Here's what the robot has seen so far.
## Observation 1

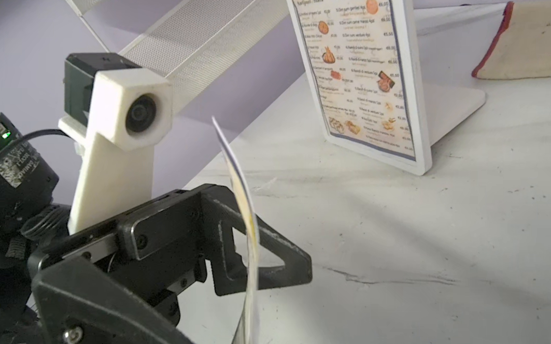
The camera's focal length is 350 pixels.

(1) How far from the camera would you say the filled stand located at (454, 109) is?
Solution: 43.2 centimeters.
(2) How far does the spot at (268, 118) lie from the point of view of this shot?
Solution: 65.2 centimeters.
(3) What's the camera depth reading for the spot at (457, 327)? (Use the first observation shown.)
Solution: 27.6 centimeters.
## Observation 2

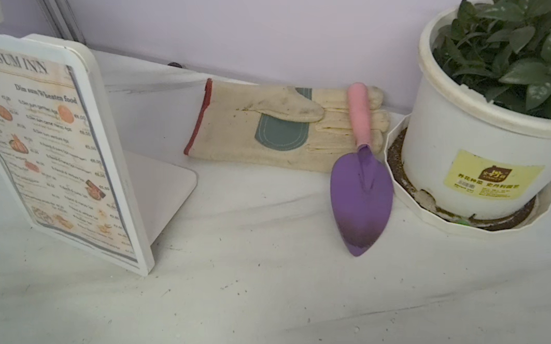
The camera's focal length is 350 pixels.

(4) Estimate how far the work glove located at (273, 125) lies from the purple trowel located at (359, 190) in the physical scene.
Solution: 14.9 centimeters.
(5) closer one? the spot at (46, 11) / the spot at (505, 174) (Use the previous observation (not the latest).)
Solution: The spot at (505, 174).
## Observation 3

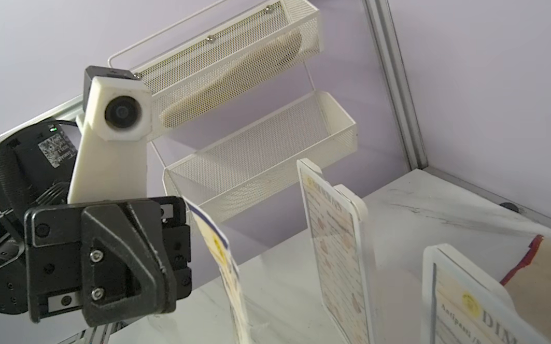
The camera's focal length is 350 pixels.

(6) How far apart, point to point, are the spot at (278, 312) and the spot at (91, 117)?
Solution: 44.0 centimeters.
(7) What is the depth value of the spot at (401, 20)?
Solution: 65.3 centimeters.
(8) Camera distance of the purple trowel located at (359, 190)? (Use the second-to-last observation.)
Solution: 36.6 centimeters.
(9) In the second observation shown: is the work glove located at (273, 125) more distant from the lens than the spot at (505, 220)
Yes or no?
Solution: Yes.
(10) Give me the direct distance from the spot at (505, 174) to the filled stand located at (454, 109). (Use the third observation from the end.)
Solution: 11.2 centimeters.
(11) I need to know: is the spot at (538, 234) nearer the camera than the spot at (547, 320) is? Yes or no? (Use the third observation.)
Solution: No.
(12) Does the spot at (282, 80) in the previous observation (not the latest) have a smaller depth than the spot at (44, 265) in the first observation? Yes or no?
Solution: No.
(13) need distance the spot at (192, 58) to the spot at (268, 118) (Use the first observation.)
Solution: 21.5 centimeters.
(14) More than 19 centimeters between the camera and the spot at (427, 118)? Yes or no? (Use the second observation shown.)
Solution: Yes.
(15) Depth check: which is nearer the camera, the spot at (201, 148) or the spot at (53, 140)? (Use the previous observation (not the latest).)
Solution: The spot at (53, 140).
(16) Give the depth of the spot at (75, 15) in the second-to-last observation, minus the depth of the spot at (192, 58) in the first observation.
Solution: 13.8 centimeters.
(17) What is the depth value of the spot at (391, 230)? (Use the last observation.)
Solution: 61.1 centimeters.
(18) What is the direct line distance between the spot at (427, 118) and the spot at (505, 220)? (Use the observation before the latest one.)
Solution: 13.3 centimeters.
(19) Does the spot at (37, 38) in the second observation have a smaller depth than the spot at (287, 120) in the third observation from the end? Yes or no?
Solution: Yes.
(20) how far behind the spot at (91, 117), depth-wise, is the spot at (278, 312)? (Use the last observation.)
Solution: 35.5 centimeters.
